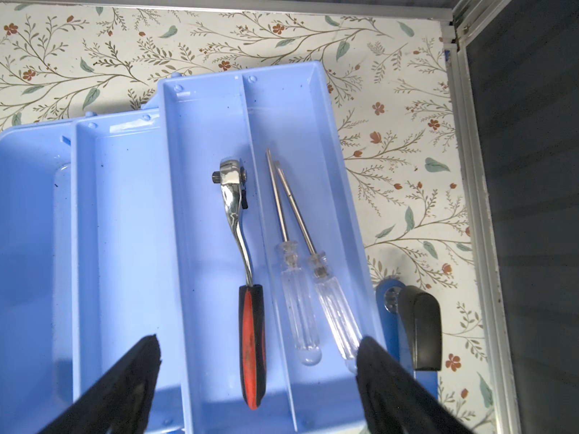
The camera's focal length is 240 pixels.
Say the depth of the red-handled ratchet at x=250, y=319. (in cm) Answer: 14.4 centimeters from the camera.
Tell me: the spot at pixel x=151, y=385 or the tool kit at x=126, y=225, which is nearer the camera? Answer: The spot at pixel x=151, y=385 is the nearer one.
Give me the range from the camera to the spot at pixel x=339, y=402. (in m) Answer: About 0.161 meters.
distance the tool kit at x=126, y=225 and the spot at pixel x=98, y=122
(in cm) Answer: Somewhere around 8.7 centimeters.
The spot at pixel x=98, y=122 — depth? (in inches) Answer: Depth: 7.4 inches.
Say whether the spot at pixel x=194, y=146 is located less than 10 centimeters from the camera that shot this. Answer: No.
